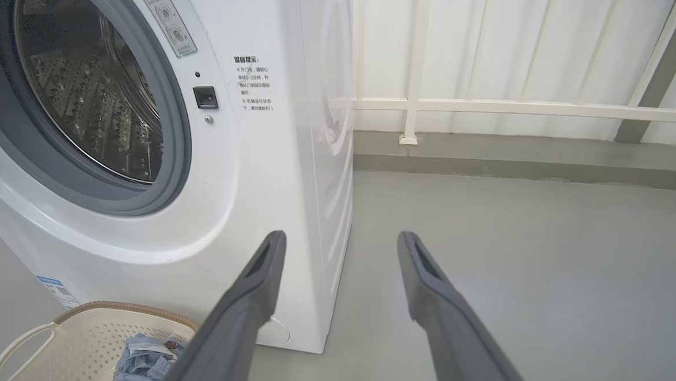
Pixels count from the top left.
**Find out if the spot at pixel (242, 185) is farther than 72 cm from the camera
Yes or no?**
No

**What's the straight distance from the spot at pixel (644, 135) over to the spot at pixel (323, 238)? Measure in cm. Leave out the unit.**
142.6

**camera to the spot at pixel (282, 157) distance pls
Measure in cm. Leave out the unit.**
28.5

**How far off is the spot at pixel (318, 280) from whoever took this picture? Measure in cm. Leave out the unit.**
41.5

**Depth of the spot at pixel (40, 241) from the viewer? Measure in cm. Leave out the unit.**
44.5

